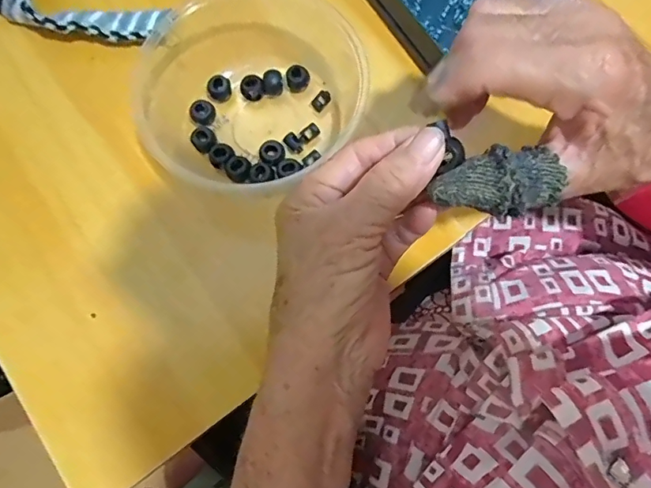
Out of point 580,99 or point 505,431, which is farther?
point 505,431

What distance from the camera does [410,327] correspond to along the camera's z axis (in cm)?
30.8

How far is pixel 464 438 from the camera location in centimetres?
22.8

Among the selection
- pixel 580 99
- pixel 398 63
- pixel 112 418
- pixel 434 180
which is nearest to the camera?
pixel 580 99

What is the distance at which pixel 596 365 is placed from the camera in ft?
0.725

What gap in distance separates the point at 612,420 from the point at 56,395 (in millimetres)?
304

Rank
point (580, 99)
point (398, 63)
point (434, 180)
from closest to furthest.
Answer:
point (580, 99), point (434, 180), point (398, 63)

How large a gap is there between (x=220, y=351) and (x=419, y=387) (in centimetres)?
13.2

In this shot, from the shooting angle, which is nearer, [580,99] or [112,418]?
[580,99]

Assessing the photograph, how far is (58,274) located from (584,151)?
324 millimetres

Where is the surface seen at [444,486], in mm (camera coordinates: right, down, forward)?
(56, 113, 211)

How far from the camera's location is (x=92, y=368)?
30.2 centimetres

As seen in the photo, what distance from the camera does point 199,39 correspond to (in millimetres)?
365

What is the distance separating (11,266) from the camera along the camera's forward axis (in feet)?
1.073

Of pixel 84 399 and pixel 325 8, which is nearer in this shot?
pixel 84 399

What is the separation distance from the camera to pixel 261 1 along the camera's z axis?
37.5 cm

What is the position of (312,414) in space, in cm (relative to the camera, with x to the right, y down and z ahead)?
(-0.6, 7.5, 20.0)

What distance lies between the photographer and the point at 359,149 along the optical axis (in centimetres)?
22.8

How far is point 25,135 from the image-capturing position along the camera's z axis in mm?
360

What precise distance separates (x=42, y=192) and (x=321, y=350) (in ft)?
0.862

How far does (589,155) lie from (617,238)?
19.4 centimetres

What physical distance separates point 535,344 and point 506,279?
0.068 m

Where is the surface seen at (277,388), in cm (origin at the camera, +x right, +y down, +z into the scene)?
(-2.0, 6.2, 19.7)
